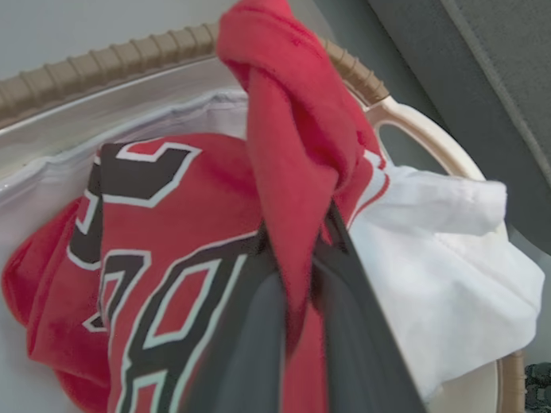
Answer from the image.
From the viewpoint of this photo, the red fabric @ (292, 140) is 3 inches away.
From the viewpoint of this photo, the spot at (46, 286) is 6 inches away.
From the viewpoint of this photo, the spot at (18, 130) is 4 inches away.
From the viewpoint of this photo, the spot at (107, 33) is 10 inches away.
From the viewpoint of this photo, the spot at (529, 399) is 15 inches away.
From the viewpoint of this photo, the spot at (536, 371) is 15 inches away.
